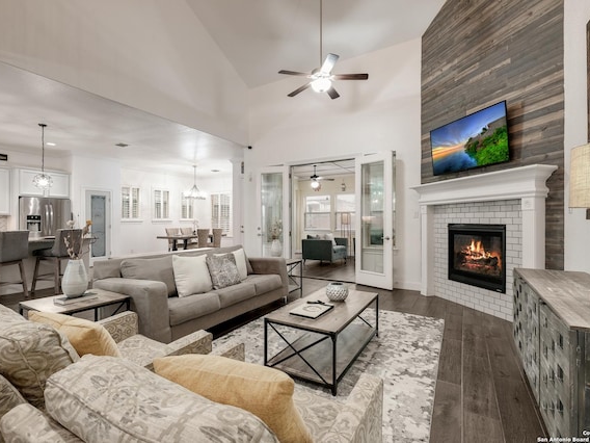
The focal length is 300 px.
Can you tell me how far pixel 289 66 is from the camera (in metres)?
5.82

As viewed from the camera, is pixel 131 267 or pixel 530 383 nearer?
pixel 530 383

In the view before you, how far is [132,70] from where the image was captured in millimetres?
4097

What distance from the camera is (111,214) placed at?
7855mm

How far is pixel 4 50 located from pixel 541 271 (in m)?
5.24

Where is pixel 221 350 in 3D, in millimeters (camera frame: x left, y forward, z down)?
(377, 1560, 665)

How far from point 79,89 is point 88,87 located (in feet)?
0.35

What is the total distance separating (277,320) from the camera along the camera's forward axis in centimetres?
222

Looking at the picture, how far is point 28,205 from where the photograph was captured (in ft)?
21.1

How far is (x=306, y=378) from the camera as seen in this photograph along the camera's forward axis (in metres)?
2.13

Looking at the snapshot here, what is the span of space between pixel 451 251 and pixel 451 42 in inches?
115

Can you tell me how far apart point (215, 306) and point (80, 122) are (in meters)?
3.98

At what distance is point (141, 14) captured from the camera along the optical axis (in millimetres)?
4246

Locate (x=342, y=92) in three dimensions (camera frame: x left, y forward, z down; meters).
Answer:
(-0.87, 5.58, -2.38)

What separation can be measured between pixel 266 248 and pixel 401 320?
11.7ft

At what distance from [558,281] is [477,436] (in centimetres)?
120

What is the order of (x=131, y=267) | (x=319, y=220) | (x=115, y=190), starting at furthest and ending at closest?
(x=319, y=220) → (x=115, y=190) → (x=131, y=267)

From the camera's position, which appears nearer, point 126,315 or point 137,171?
point 126,315

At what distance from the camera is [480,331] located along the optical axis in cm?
314

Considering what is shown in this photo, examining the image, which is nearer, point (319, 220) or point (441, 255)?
point (441, 255)

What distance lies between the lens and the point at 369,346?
9.06 ft

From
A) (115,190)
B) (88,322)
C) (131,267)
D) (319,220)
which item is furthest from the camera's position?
(319,220)

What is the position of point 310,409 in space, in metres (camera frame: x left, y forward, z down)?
(-0.06, 1.22, 0.76)
